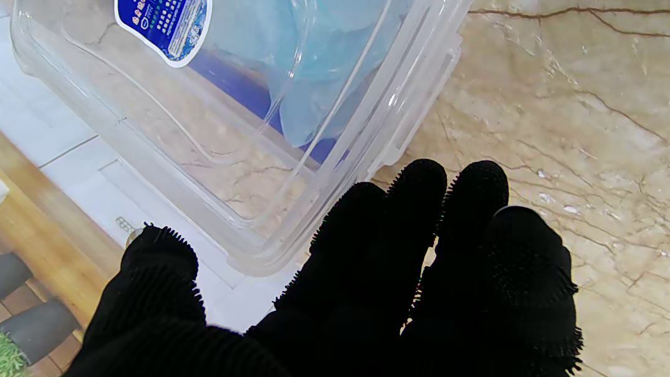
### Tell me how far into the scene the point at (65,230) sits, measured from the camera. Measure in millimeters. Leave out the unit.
391

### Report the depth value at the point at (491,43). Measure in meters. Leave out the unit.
0.180

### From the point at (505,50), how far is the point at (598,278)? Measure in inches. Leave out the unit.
5.9

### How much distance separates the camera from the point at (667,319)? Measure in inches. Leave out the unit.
7.8

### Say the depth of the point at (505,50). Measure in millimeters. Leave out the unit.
177

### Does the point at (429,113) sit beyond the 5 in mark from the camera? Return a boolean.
True

